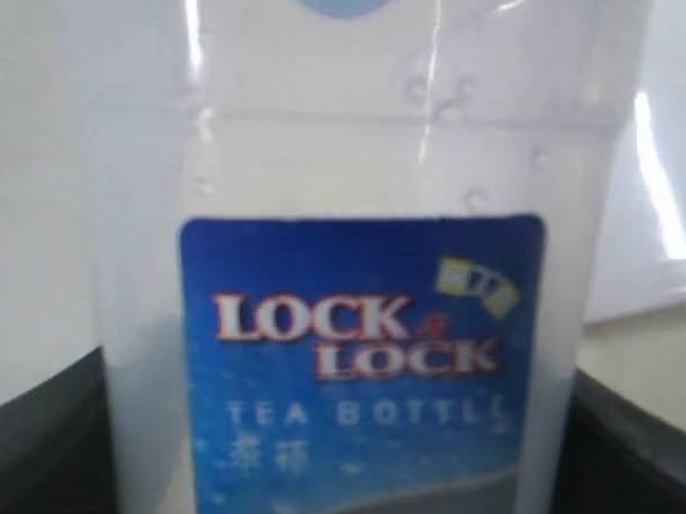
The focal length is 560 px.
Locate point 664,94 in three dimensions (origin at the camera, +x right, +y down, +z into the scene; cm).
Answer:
(13.4, -6.8, 23.4)

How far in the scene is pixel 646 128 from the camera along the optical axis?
236 millimetres

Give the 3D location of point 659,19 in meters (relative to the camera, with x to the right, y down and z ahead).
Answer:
(0.138, -0.103, 0.243)

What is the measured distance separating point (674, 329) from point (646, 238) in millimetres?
39

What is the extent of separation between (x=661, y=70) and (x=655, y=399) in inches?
5.33

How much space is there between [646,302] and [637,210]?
0.134ft

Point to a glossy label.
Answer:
(358,367)

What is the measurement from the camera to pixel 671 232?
0.749ft

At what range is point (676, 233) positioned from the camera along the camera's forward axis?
0.745ft

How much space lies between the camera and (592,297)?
0.777 ft

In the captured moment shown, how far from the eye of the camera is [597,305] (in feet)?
0.77

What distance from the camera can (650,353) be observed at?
21.8 centimetres

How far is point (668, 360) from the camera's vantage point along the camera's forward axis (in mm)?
214

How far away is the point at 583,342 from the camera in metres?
0.23
